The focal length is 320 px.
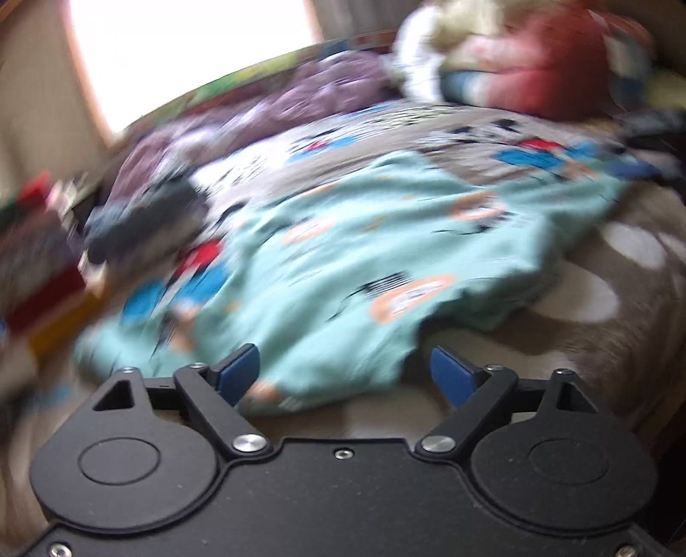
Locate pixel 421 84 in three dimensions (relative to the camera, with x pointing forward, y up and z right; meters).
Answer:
(1.007, 0.708, 0.282)

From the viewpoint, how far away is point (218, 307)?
27.9 centimetres

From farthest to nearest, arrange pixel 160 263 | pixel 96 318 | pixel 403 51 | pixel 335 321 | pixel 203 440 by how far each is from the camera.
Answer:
1. pixel 403 51
2. pixel 160 263
3. pixel 96 318
4. pixel 335 321
5. pixel 203 440

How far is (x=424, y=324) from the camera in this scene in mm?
232

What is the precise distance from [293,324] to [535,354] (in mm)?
185

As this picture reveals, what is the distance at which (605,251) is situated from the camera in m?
0.223

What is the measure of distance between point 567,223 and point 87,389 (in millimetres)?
550

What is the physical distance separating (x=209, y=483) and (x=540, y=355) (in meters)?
0.207

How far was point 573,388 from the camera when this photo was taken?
75 millimetres

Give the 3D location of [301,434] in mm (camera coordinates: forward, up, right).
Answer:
(185, -101, -28)

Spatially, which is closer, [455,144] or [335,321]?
[335,321]

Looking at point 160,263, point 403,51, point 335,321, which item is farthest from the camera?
point 403,51

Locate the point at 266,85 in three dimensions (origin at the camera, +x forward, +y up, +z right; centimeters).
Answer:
(154.4, 108.3, -44.3)

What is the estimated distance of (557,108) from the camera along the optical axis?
54.2cm

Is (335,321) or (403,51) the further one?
(403,51)

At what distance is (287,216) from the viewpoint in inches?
17.09

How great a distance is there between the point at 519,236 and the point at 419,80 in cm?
104.2

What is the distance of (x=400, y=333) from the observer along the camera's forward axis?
0.208 m

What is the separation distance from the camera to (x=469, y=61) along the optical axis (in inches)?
29.48

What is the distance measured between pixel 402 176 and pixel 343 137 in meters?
0.490

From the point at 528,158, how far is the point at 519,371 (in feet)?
1.266

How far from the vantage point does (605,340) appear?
16.9cm

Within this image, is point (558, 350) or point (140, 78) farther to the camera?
point (140, 78)
